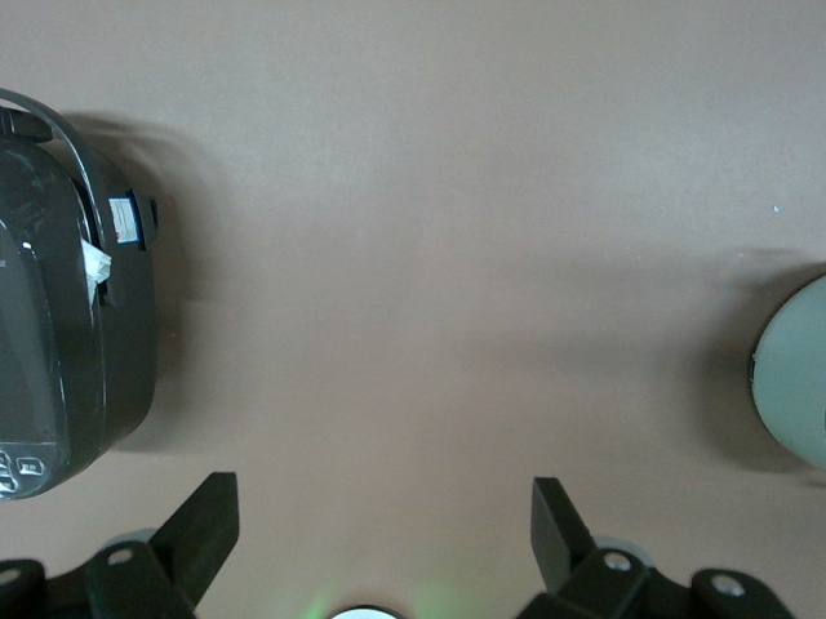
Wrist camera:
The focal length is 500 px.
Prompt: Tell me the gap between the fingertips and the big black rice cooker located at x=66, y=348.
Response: 42.2cm.

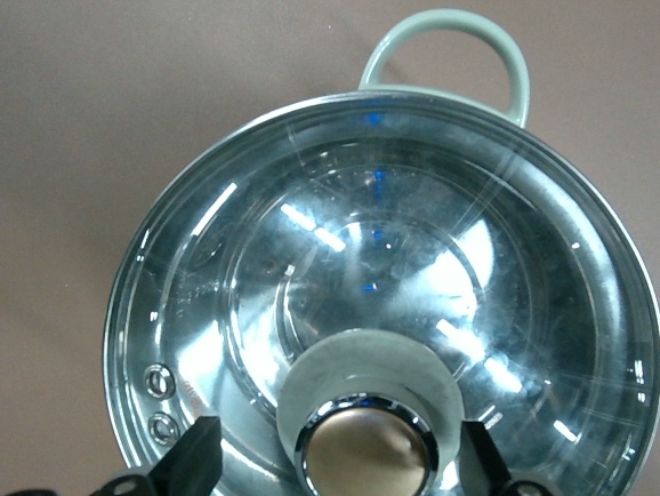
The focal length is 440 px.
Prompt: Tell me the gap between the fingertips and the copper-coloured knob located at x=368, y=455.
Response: 2.6cm.

